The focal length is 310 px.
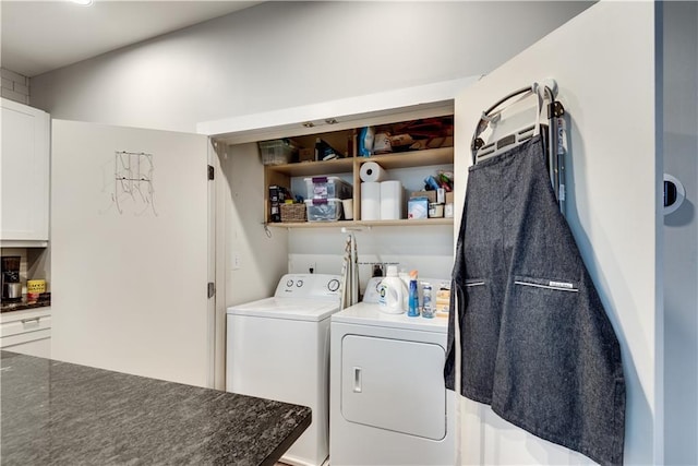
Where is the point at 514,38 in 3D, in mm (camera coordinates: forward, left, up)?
(1340, -718, 844)

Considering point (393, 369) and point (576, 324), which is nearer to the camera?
point (576, 324)

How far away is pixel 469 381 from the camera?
1.18 metres

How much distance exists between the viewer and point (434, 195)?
2.05 metres

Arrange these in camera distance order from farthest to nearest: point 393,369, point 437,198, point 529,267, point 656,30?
point 437,198, point 393,369, point 529,267, point 656,30

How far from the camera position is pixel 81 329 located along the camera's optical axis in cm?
167

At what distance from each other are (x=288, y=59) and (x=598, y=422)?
6.72 ft

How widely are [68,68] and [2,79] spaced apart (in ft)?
2.12

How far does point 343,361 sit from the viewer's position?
5.75 feet

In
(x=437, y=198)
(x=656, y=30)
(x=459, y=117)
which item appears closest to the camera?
(x=656, y=30)

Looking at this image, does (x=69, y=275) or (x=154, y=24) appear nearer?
(x=69, y=275)

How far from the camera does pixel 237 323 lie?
2.03m

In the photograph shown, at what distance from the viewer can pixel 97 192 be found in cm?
173

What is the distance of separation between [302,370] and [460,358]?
100 centimetres

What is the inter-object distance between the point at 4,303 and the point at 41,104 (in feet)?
5.74

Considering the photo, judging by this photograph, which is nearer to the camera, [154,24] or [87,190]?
[87,190]

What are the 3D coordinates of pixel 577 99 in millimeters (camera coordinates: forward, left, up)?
(885, -656, 382)

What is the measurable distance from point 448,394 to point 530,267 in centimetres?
91

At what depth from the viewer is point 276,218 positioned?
7.94ft

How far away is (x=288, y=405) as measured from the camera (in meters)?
0.71

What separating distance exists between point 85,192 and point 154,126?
73 cm

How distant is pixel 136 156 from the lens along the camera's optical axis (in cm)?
181

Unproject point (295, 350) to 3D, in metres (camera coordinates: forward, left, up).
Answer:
(1.88, 0.33, -0.72)
